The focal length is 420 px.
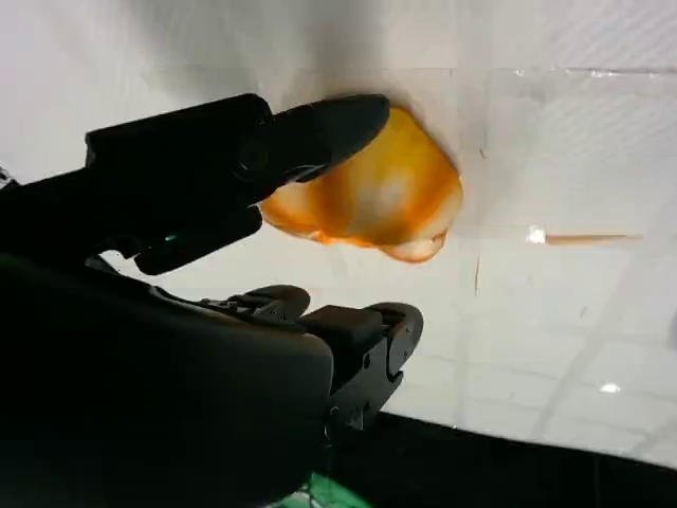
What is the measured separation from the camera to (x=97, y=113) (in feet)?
0.81

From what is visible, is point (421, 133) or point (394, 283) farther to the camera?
point (394, 283)

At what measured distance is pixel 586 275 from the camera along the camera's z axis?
0.769ft

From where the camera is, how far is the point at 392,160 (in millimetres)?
183

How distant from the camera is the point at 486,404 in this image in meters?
0.41

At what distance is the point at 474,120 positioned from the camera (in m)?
0.18

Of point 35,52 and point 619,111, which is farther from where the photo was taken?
point 35,52

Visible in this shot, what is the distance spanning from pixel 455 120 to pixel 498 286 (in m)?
0.13

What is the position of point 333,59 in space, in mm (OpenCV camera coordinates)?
(-2, -84, 174)

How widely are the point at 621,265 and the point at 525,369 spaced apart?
149 mm

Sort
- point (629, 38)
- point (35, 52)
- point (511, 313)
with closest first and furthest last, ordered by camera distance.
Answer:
point (629, 38)
point (35, 52)
point (511, 313)

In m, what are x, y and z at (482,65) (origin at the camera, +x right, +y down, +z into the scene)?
(0.055, -0.074, 0.158)

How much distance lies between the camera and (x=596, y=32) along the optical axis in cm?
13.9

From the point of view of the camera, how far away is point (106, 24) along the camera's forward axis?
19.5cm

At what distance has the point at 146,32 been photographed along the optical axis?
19.1 centimetres

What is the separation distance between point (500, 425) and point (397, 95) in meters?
0.40

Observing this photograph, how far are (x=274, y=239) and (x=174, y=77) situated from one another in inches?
4.87

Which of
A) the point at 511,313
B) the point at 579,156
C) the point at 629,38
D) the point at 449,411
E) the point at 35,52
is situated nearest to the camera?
the point at 629,38

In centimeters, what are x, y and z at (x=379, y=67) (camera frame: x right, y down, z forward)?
(1.7, -7.9, 17.1)

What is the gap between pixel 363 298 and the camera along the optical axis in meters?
0.32

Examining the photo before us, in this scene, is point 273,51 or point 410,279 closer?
point 273,51

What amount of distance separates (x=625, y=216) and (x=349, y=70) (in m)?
0.15

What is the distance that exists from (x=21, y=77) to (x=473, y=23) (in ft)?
0.83
